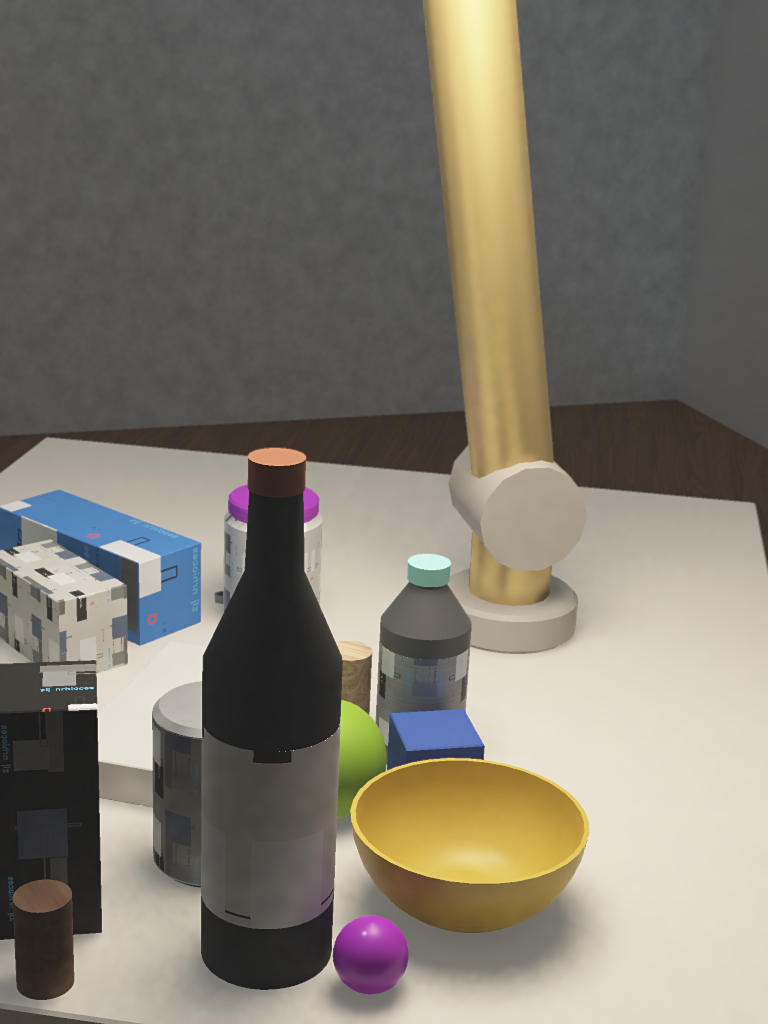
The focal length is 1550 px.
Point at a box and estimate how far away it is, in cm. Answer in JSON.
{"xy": [118, 553], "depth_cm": 127.5}
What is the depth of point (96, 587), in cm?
121.7
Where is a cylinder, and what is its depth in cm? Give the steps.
Location: (43, 939)
Endpoints: (42, 880), (45, 999)
Apparent size = sqrt((45 - 42)^2 + (999 - 880)^2) = 119 px
Real size: about 6.4 cm
Distance = focal length * real size / apparent size = 1550 * 6.4 / 119 = 83.4 cm
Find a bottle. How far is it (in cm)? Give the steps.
Location: (423, 645)
Endpoints: (379, 654), (469, 658)
Apparent size = sqrt((469 - 379)^2 + (658 - 654)^2) = 90 px
Real size: about 6.3 cm
Distance = focal length * real size / apparent size = 1550 * 6.3 / 90 = 108.5 cm
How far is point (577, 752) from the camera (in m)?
1.143
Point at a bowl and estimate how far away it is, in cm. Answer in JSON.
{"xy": [468, 841], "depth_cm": 99.6}
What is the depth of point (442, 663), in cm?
107.8
